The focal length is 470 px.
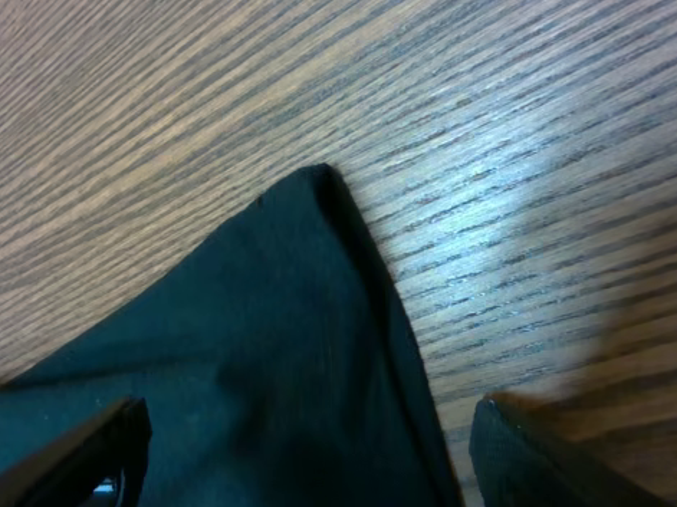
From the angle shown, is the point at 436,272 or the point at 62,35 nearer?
the point at 436,272

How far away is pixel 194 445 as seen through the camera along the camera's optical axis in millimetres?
132

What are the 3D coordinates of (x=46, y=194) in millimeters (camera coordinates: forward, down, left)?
(160, -21, 105)

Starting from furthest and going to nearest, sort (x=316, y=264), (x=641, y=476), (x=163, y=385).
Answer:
1. (x=163, y=385)
2. (x=316, y=264)
3. (x=641, y=476)

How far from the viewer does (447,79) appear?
10.3 centimetres

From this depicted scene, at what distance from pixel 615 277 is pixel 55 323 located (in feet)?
0.555

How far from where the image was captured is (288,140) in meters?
0.120

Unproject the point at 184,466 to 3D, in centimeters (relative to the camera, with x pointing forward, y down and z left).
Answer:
(13.4, 6.2, 4.5)

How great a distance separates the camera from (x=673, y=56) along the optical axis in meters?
0.087

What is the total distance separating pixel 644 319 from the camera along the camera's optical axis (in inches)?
3.53

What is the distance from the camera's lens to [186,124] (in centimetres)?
13.3

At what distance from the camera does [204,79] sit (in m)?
0.130

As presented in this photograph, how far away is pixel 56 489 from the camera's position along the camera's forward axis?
6.0 cm

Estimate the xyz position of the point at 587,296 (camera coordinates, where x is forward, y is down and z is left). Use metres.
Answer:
(0.093, 0.008, -0.048)

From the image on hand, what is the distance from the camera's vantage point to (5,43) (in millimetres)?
168

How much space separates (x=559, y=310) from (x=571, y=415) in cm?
2.1

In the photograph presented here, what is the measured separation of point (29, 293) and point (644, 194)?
189 mm

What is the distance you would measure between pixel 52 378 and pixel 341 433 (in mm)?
113

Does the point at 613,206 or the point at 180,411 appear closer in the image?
the point at 613,206

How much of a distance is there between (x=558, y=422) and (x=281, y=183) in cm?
8.2

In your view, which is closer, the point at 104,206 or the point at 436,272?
the point at 436,272

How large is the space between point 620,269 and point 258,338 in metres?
0.083

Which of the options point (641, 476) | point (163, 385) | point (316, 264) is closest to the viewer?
point (641, 476)
